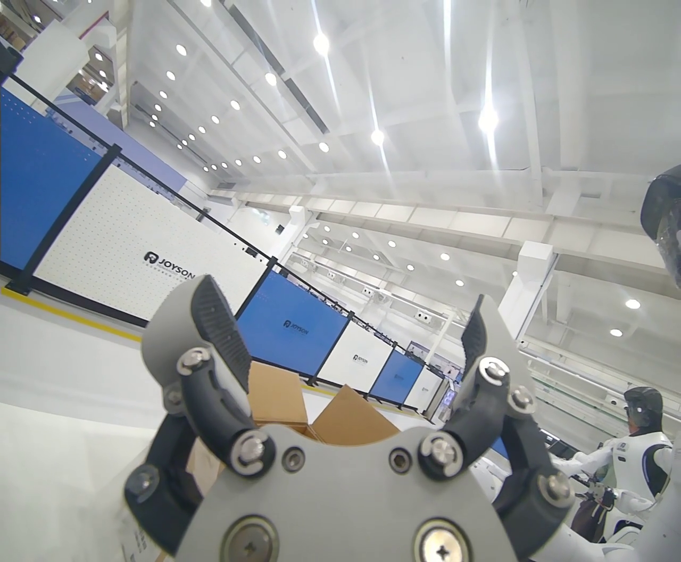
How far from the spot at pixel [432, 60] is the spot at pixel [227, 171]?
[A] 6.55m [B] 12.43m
B
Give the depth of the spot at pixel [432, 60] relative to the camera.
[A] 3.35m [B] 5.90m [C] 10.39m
B
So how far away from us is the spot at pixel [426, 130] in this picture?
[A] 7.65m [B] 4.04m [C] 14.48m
A
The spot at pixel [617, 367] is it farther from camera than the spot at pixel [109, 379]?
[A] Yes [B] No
A
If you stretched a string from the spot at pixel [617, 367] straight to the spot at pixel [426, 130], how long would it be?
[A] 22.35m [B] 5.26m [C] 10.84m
C
